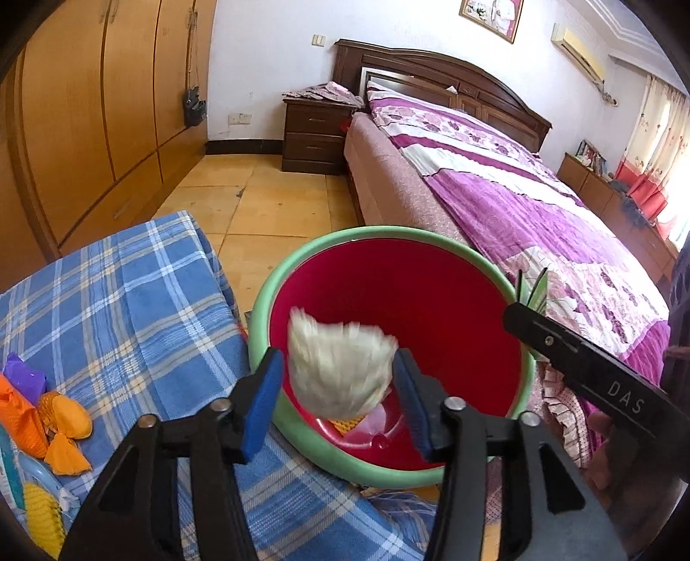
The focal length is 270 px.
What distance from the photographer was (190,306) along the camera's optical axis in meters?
0.206

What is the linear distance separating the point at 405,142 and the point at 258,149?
131.6 centimetres

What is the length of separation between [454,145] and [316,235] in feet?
2.826

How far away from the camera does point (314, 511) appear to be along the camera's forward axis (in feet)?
0.386

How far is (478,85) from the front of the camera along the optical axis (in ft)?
4.806

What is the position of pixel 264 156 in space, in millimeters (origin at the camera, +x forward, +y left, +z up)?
(1821, 595, 995)

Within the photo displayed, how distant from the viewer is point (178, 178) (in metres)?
1.352

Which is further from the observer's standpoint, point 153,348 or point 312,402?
point 153,348

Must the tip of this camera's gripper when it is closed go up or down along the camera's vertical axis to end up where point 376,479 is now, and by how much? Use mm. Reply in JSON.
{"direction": "down", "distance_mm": 78}

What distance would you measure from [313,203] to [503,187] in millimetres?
991

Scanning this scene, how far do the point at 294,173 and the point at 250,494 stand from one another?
1.805m

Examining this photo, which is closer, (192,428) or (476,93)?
(192,428)

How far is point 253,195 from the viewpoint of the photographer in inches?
55.35

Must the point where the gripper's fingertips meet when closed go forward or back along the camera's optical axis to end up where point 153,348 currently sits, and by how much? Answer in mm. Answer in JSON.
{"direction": "forward", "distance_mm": 39}

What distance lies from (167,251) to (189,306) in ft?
0.300

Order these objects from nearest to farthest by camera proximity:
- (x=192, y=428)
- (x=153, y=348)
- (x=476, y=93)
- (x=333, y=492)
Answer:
(x=192, y=428), (x=333, y=492), (x=153, y=348), (x=476, y=93)

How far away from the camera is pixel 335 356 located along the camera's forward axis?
0.114 meters

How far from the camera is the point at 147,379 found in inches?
5.98

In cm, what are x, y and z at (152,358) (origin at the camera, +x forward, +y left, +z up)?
(16.4, 14.9, -5.7)

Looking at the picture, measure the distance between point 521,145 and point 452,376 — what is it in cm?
251.5

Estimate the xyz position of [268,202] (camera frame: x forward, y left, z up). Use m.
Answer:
(1.378, 0.403, 0.461)

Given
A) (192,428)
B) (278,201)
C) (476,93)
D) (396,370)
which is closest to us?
(192,428)

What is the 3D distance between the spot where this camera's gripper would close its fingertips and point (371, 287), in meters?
0.195

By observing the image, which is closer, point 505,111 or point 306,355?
point 306,355

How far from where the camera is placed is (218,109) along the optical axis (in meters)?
1.518

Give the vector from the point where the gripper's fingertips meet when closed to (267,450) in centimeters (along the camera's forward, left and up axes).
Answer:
(1.1, 4.7, -7.0)

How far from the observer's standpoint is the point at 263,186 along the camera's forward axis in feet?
4.908
